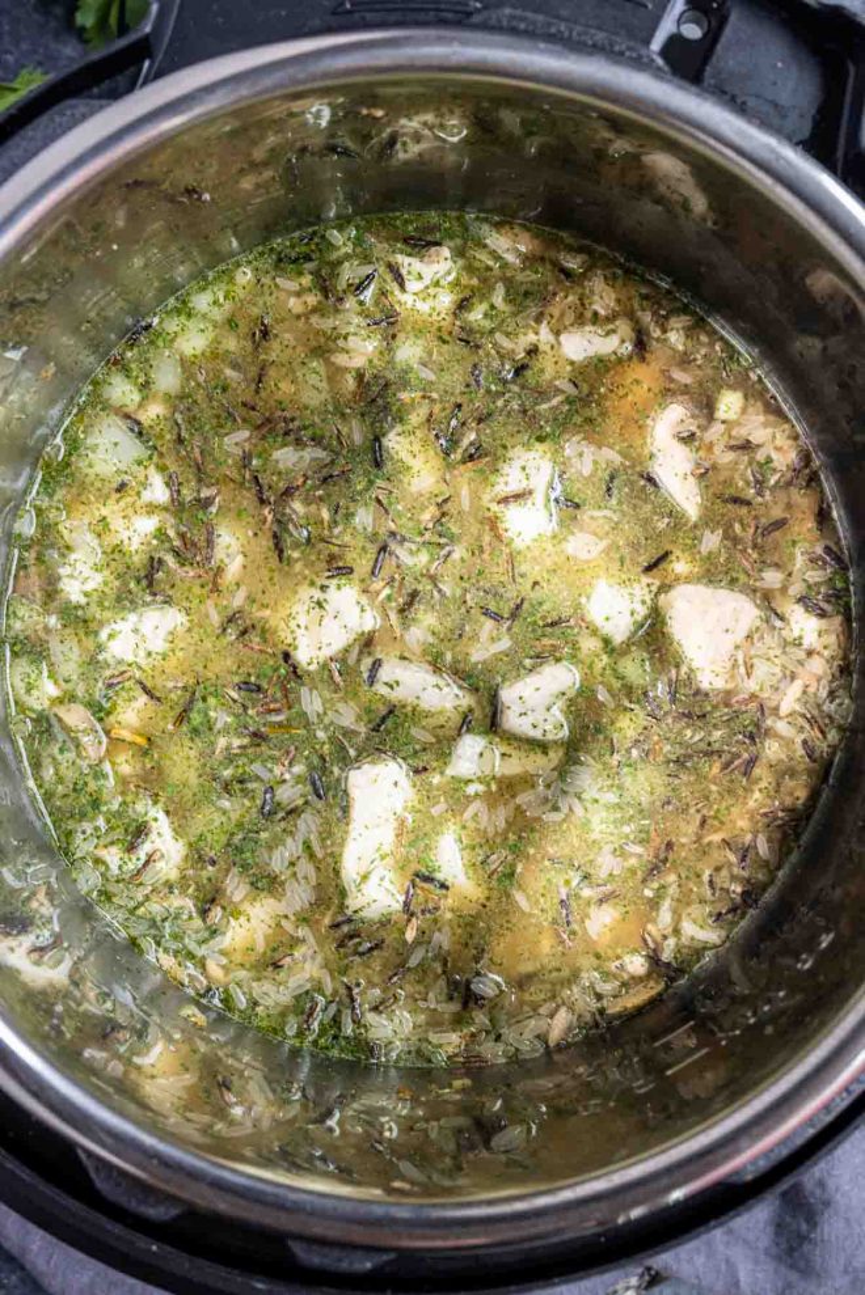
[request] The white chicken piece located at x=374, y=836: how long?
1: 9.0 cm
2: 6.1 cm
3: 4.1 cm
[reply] 3
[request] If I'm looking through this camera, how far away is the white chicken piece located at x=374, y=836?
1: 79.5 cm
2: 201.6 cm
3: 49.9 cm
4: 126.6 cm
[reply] 3
